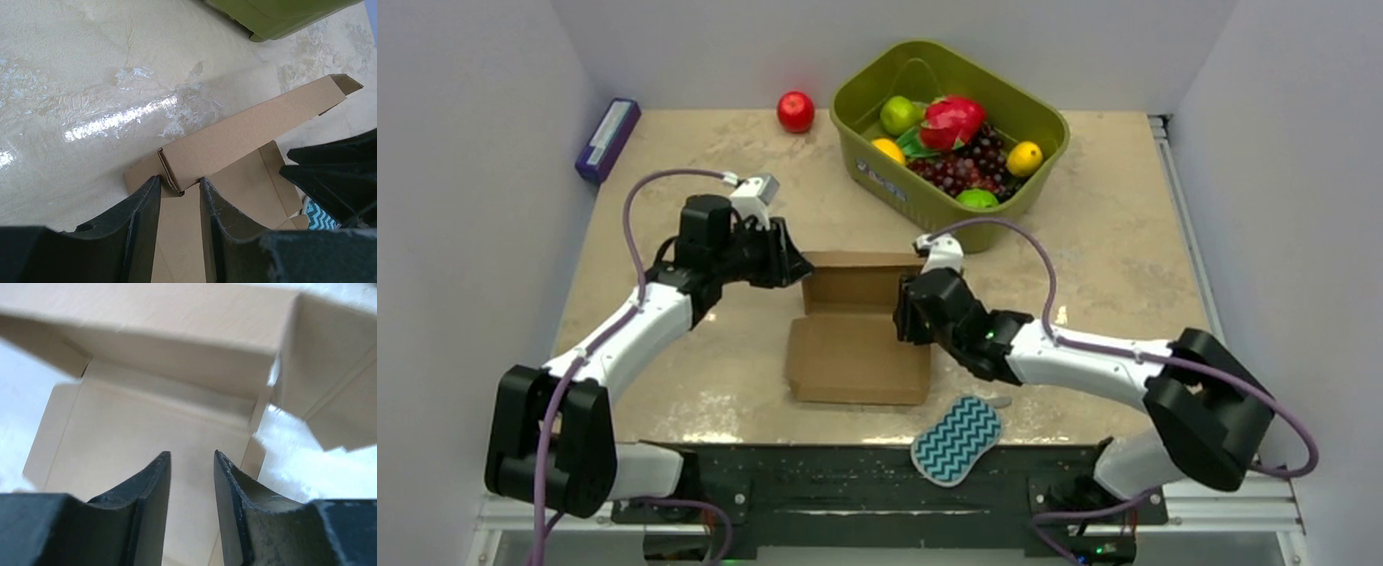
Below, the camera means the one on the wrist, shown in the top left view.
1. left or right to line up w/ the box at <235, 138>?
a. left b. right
b.
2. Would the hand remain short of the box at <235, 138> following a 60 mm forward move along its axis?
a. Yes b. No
b.
